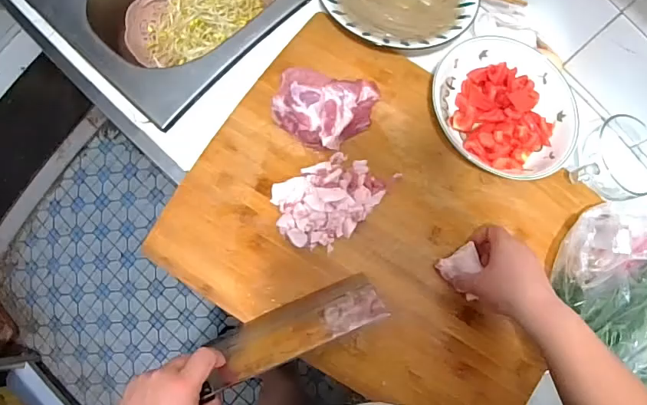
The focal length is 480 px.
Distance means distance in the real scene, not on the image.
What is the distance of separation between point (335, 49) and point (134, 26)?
36.5cm

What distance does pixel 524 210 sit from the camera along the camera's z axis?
53.2cm

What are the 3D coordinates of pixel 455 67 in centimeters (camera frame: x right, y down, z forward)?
(15.1, -16.7, 53.8)

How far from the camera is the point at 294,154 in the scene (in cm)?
53.1

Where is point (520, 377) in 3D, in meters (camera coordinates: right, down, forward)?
(0.227, 0.199, 0.486)

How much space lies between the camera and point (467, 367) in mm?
490

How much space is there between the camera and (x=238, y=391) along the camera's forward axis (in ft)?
3.975

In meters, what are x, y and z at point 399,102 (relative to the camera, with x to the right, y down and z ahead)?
(0.088, -0.121, 0.556)

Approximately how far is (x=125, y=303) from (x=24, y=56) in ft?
2.947

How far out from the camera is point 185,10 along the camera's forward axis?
70.1 centimetres

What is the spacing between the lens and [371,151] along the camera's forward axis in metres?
0.540

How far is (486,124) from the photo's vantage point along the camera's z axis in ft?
1.731

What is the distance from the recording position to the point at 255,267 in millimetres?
501

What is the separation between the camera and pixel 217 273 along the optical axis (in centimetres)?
49.8

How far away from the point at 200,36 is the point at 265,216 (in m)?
0.354

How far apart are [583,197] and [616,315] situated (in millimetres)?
165

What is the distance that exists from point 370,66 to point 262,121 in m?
0.146
